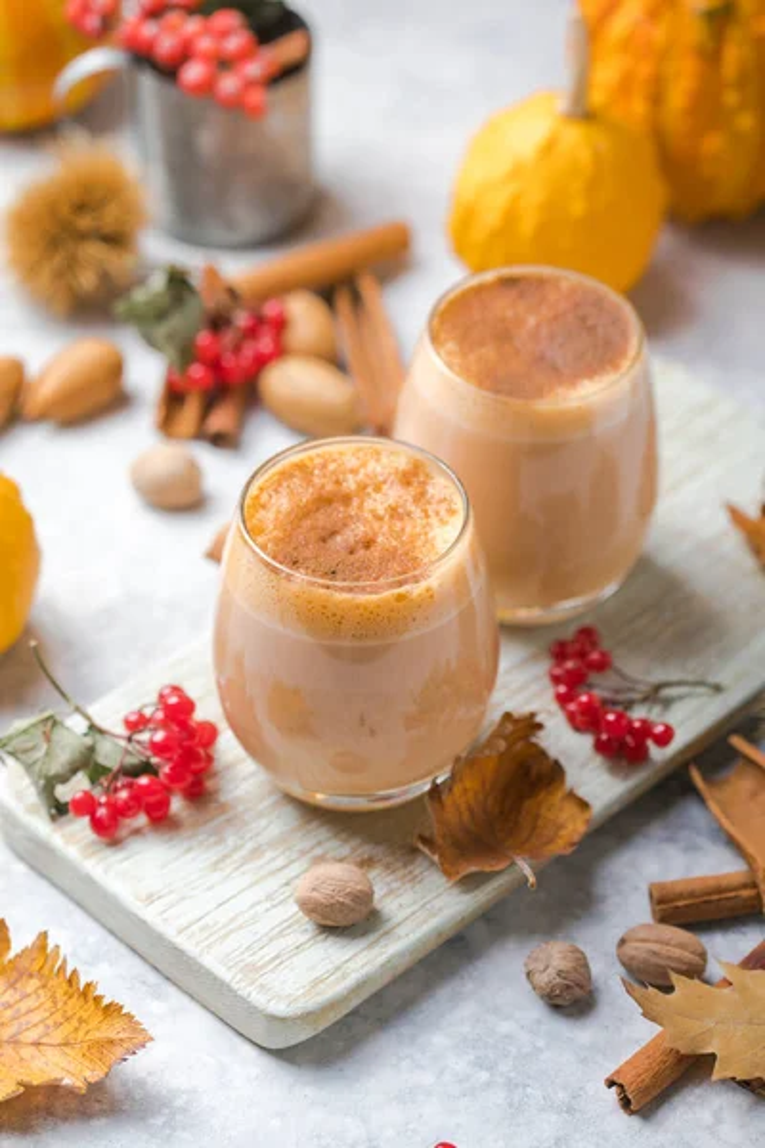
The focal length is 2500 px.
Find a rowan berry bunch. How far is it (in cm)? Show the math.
Pixel: (611, 697)
Edge pixels: (549, 649), (670, 743)
Size in pixels = sqrt((670 - 549)^2 + (743 - 649)^2) = 153 px
Physical size: about 5.0 cm
Depth = focal length * physical size / size in pixels = 2500 * 5.0 / 153 = 81.7 cm
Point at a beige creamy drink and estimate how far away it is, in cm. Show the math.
Pixel: (356, 622)
Edge pixels: (352, 439), (356, 806)
Size in pixels = sqrt((356 - 352)^2 + (806 - 439)^2) = 367 px
Physical size: about 11.0 cm
Depth = focal length * physical size / size in pixels = 2500 * 11.0 / 367 = 74.9 cm
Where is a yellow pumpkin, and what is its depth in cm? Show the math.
Pixel: (559, 190)
Edge pixels: (458, 178), (664, 201)
Size in pixels = sqrt((664 - 458)^2 + (201 - 178)^2) = 207 px
Physical size: about 8.2 cm
Depth = focal length * physical size / size in pixels = 2500 * 8.2 / 207 = 99.0 cm
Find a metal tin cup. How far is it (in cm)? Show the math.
Pixel: (217, 154)
Edge pixels: (67, 67), (308, 207)
Size in pixels = sqrt((308 - 67)^2 + (207 - 67)^2) = 279 px
Physical size: about 11.4 cm
Depth = focal length * physical size / size in pixels = 2500 * 11.4 / 279 = 102.2 cm
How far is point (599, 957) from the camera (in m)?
0.770
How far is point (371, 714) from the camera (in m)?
0.746
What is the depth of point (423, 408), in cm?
82.0
